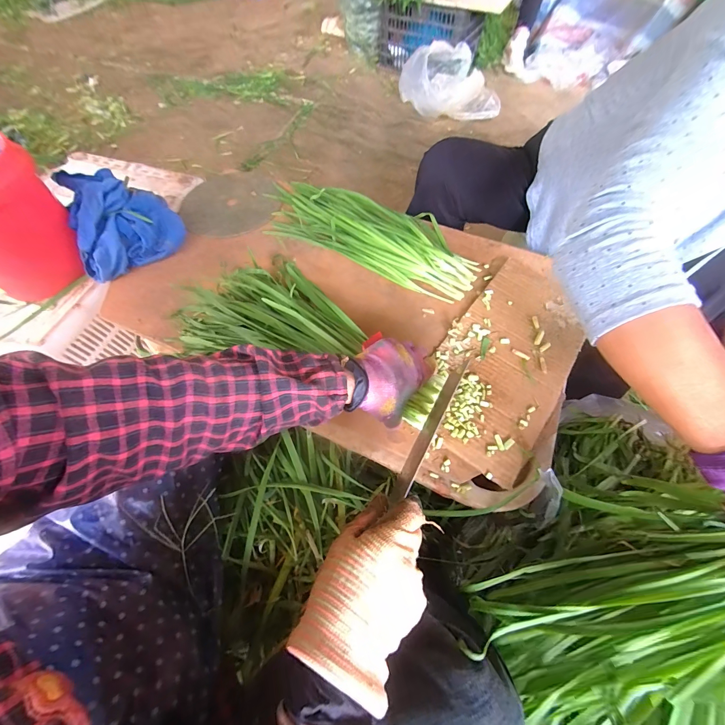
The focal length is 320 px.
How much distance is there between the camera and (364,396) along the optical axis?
32.1 centimetres

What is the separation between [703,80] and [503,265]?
0.304m

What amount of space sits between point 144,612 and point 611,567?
43.5 centimetres

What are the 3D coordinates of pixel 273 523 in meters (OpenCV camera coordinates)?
(-0.119, 0.215, 0.421)

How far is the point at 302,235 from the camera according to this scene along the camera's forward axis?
23.78 inches

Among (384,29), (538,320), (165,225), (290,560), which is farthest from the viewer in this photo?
(384,29)

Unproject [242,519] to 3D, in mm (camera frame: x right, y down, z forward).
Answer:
(-159, 207, 419)

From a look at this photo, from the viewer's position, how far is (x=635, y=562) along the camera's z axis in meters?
0.277

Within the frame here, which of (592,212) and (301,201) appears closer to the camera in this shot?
(592,212)

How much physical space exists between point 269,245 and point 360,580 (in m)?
0.560

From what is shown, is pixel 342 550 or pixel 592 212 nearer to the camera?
pixel 342 550

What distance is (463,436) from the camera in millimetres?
410

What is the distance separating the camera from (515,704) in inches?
10.36

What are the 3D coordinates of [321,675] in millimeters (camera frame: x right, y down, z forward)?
(-26, 196, 198)

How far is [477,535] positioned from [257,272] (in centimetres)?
52.8

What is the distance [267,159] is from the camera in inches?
59.87

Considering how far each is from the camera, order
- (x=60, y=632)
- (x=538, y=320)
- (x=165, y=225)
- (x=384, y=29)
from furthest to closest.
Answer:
(x=384, y=29) → (x=165, y=225) → (x=538, y=320) → (x=60, y=632)

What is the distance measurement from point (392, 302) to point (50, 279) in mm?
618

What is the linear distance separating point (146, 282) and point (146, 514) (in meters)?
0.405

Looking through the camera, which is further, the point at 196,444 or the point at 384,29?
the point at 384,29

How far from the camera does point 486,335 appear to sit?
487 mm

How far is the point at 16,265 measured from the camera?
0.521 meters

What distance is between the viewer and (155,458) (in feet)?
0.835
